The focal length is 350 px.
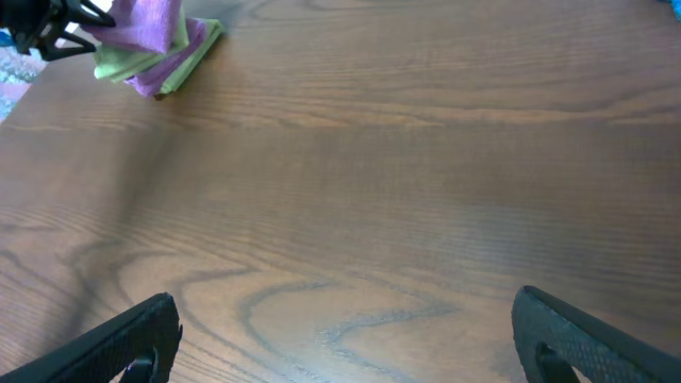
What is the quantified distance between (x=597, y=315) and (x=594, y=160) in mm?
127

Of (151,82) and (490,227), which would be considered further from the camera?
(151,82)

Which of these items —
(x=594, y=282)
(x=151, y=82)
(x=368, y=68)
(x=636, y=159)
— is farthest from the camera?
(x=151, y=82)

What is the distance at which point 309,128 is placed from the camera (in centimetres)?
42.1

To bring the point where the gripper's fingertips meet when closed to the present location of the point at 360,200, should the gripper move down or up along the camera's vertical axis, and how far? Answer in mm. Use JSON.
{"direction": "up", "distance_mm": 24}

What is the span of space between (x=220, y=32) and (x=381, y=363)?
58.4 cm

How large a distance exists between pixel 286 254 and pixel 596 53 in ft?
1.187

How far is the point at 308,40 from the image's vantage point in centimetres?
50.4

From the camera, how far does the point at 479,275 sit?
278mm

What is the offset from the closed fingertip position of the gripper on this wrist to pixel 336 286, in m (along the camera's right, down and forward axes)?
(0.000, 0.054, 0.222)

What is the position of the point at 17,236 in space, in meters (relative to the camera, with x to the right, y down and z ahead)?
(-0.503, 0.073, 0.538)

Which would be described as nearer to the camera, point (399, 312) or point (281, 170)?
point (399, 312)

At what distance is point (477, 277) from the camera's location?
0.278 meters

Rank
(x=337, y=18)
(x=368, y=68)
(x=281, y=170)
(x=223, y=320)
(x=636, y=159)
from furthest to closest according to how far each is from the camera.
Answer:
(x=337, y=18) → (x=368, y=68) → (x=281, y=170) → (x=223, y=320) → (x=636, y=159)

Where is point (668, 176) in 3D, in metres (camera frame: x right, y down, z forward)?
(0.254, -0.011, 0.263)

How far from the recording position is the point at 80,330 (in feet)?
1.321

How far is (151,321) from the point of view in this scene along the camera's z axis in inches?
3.28

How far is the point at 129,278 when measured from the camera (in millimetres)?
413

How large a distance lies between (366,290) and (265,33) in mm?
445

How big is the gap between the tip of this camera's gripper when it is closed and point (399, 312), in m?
0.210

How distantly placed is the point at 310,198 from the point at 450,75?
0.207m

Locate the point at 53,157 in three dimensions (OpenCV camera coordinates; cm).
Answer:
(-51.0, -5.8, 61.4)

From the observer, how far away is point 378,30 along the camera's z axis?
0.459 m

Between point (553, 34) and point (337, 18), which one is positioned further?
point (337, 18)

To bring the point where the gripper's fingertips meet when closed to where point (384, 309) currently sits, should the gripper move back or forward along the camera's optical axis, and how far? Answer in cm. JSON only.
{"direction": "forward", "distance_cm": 19.8}

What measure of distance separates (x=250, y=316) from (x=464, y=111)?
0.974ft

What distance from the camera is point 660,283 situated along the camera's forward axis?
0.235 meters
